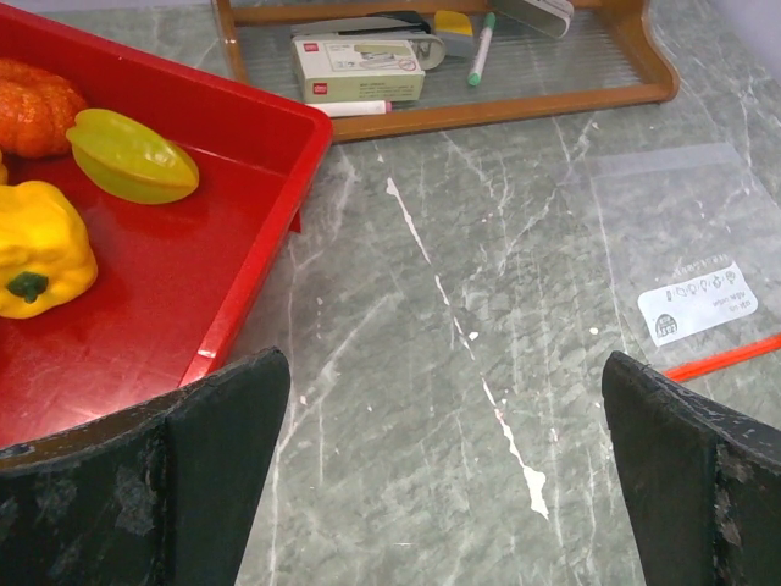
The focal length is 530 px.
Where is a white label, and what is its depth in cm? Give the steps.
Position in the image: (686, 308)
Edges: (689, 280), (706, 328)
Apparent span = √((706 - 689)² + (328 - 280)²) = 51 px
Real span ≈ 5.1 cm
Depth = focal length × real span / apparent span = 530 × 5.1 / 51 = 53.0 cm
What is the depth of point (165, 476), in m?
0.088
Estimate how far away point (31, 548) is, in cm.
6.2
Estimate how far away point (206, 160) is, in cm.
46.0
